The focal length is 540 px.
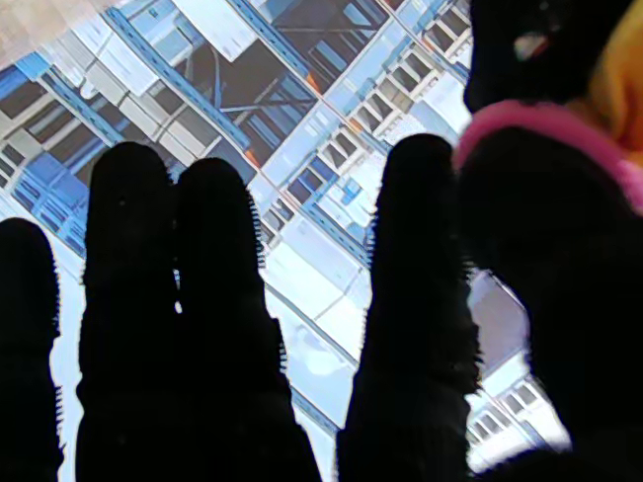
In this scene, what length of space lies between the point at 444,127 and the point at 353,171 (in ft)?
0.652

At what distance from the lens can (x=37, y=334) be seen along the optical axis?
4.20 inches

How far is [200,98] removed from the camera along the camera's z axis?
549 millimetres

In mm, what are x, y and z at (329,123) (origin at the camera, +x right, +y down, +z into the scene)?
(8, -140, 648)

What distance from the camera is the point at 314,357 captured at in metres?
0.555

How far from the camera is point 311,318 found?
563mm

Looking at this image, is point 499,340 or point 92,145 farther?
point 499,340

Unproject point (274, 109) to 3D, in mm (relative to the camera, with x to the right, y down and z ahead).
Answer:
(-54, -149, 603)

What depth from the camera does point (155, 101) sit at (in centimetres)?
51.6

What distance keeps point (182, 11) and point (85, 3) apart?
0.476 feet

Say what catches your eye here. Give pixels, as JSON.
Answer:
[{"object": "band", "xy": [553, 126]}]

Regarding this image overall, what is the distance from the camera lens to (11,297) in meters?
0.106

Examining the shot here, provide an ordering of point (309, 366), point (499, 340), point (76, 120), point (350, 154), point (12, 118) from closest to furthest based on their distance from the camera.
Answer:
point (12, 118)
point (76, 120)
point (309, 366)
point (350, 154)
point (499, 340)

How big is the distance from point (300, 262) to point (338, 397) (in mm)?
140

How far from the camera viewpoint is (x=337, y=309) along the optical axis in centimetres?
58.6

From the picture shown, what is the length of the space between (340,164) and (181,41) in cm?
22.8

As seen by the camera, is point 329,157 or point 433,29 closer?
point 329,157

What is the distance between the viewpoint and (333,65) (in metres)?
0.678
